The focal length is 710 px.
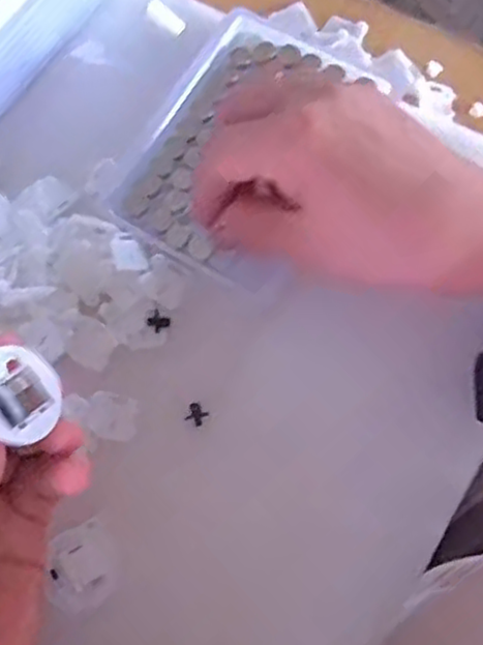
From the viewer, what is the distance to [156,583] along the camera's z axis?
29.5 cm

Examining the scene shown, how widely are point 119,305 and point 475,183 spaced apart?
15.6 centimetres

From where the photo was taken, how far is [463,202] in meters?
0.27

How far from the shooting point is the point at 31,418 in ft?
0.78

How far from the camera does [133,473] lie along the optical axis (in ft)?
0.98

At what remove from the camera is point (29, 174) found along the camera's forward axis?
35.3cm

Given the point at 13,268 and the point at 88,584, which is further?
the point at 13,268

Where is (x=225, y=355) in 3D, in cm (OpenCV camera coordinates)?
(-0.7, 1.6, 32.1)

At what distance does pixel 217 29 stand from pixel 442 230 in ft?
0.59

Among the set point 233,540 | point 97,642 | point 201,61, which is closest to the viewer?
point 97,642

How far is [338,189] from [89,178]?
0.14 meters

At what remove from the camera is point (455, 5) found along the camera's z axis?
1.27 meters

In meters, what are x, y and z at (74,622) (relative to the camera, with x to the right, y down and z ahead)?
(-0.068, 0.122, 0.276)

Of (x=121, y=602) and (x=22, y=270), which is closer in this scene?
(x=121, y=602)

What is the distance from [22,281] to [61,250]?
2.3 centimetres

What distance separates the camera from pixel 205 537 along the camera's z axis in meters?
0.30

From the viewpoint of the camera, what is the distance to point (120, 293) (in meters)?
0.33

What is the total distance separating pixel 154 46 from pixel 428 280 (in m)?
0.20

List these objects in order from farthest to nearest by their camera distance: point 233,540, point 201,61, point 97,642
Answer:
point 201,61
point 233,540
point 97,642

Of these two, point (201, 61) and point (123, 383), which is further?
point (201, 61)

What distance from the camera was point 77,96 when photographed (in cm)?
37.2

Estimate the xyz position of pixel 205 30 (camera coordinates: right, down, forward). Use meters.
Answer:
(-0.019, -0.145, 0.378)

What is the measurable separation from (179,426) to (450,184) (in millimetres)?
145
